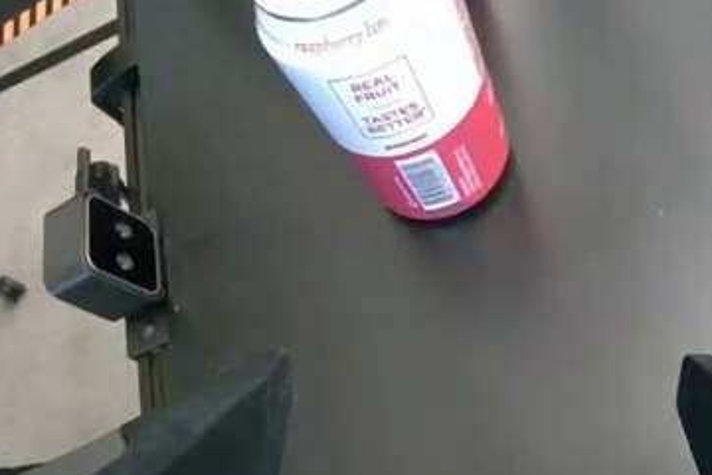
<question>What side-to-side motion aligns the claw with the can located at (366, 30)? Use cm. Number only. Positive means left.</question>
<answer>2.9</answer>
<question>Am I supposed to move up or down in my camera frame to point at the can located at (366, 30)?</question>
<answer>up</answer>
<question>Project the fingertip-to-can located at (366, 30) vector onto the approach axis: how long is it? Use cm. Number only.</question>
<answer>10.3</answer>
